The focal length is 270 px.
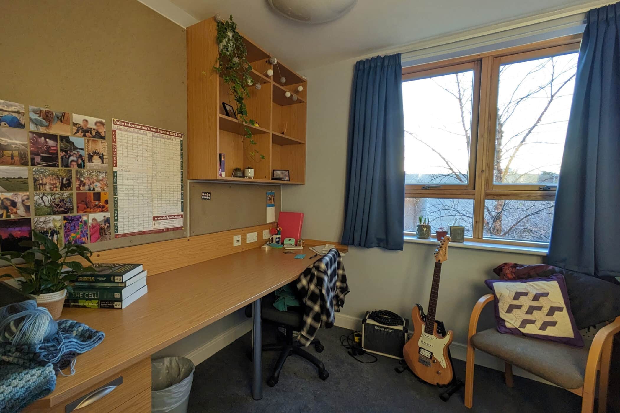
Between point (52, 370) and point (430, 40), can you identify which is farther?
point (430, 40)

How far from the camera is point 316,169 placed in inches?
104

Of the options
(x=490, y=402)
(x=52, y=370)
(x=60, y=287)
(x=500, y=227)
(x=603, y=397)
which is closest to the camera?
(x=52, y=370)

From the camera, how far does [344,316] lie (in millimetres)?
2555

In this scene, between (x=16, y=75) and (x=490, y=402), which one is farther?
(x=490, y=402)

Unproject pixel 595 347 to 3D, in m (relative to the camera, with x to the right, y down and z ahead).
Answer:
(1.35, 0.66, 1.25)

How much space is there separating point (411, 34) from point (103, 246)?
2.50 meters

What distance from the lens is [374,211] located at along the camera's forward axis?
2.27 metres

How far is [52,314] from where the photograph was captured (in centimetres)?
99

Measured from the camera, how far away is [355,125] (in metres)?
2.35

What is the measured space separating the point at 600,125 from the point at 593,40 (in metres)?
0.54

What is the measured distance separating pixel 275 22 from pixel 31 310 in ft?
6.62

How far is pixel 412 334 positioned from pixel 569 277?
111cm

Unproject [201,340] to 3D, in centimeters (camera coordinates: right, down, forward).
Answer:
(-82, 101, 201)

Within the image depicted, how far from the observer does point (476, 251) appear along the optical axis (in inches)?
79.9

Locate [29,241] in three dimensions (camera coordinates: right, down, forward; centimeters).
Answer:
(-120, 15, 114)

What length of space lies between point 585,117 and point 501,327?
1.42 m

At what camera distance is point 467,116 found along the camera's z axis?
215 centimetres

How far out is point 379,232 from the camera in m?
2.30

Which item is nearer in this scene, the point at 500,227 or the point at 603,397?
the point at 603,397

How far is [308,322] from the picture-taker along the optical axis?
5.26 ft

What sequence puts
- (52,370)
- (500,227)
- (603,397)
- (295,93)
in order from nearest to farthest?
(52,370) → (603,397) → (500,227) → (295,93)

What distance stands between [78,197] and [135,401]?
984mm
